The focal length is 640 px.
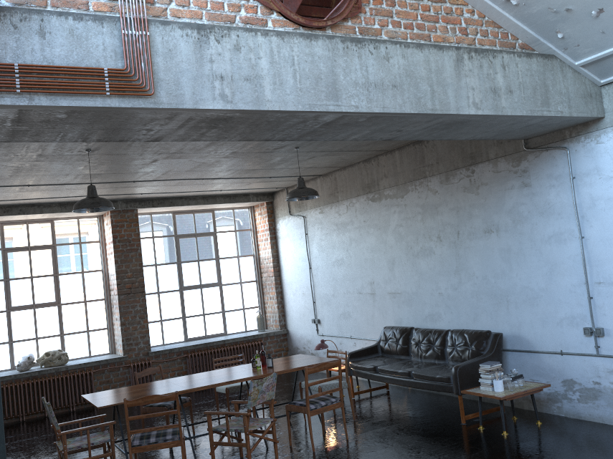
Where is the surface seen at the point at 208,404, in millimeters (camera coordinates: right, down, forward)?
(-1678, 3008, 10948)

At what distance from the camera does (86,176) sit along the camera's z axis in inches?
378

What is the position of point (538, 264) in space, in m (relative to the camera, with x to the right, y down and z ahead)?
(2.89, 0.44, 7.98)

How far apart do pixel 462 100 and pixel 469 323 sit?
4.10 metres

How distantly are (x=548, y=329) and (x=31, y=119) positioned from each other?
6.35 metres

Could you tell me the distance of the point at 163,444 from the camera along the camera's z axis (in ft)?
22.3

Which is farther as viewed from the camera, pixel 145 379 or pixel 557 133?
pixel 145 379

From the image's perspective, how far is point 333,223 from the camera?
12122mm

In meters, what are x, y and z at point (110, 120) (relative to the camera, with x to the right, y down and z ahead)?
(-1.48, -0.82, 4.77)

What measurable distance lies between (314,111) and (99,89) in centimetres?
173

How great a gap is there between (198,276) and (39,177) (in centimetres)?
544

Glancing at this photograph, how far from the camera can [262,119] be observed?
5.29m

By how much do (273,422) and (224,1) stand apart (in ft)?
15.2

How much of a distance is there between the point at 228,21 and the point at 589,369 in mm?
5643

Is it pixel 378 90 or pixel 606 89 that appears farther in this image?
pixel 606 89

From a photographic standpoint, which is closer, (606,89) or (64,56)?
(64,56)

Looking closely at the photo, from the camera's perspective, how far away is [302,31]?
17.6ft

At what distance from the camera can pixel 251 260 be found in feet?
48.5

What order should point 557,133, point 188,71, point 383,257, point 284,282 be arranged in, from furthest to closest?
1. point 284,282
2. point 383,257
3. point 557,133
4. point 188,71

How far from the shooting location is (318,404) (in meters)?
7.65

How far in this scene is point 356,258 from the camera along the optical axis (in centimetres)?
1151

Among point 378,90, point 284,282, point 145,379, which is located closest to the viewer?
point 378,90

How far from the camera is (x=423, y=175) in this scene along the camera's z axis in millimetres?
9748
